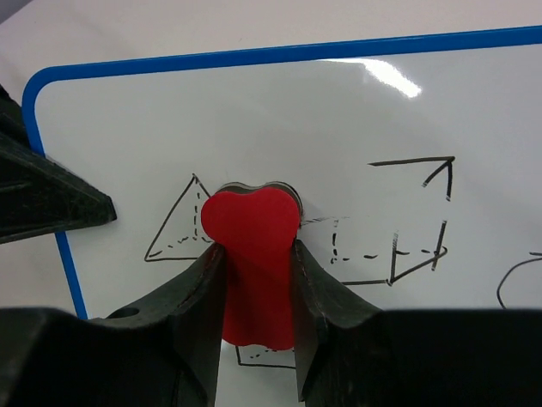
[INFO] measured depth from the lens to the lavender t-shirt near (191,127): no lavender t-shirt in view
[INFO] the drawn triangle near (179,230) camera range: 167 millimetres
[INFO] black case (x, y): can't see any black case
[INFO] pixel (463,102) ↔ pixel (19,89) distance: 452 millimetres
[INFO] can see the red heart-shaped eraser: yes
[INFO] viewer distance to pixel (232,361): 185 millimetres
